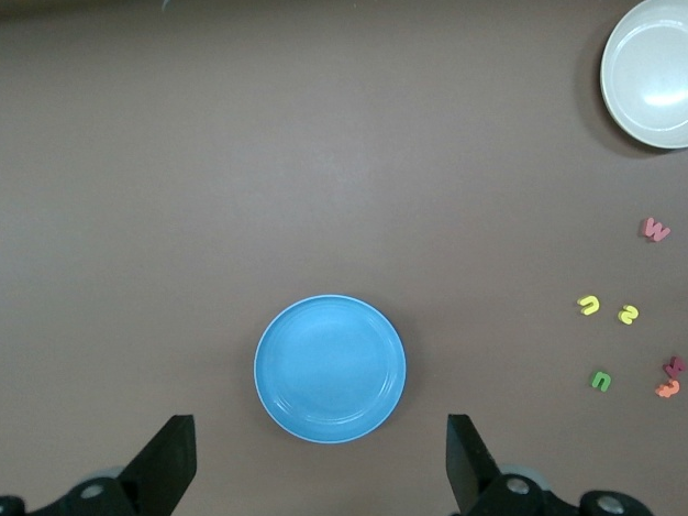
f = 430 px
Please report the distance between the lens and pixel (535, 285).
approx. 579 mm
So how far away from us is pixel (570, 197) in this picture?
approx. 574 mm
how far is it pixel (570, 197) to pixel (306, 429)
approx. 476 mm
